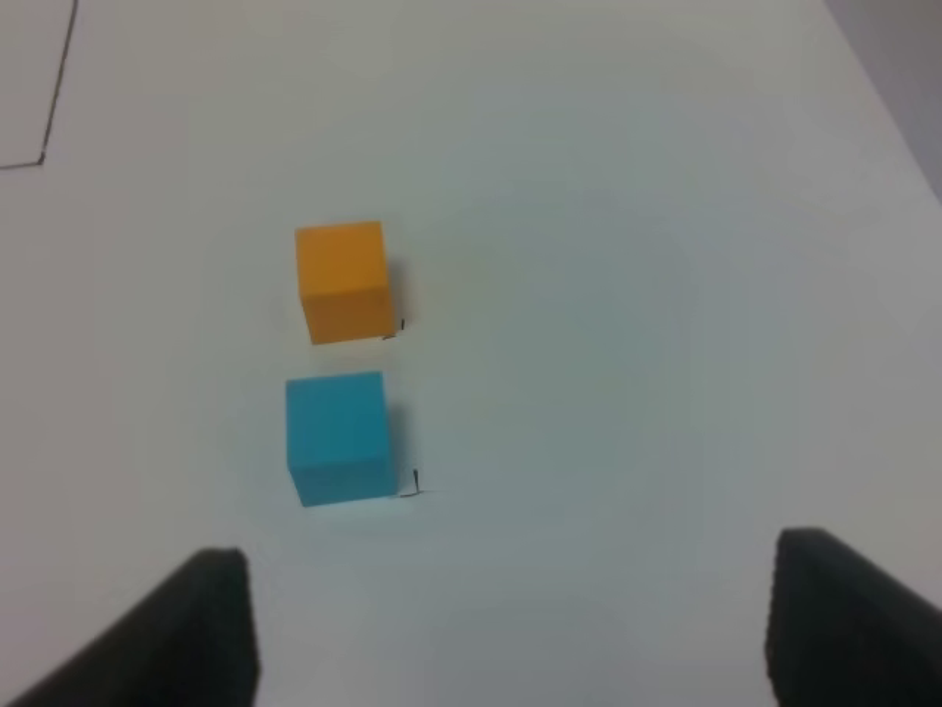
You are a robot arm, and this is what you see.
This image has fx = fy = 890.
Side to side, the width of the orange matte cube located at <345, 293> is about 3.9 cm.
To fit around the blue cube located at <339, 427>, the fingers should spread 4.0 cm.
Looking through the camera, the blue cube located at <339, 427> is about 36.2 cm away.
The distance between the lens and the orange matte cube located at <345, 293> is 40.3 cm.
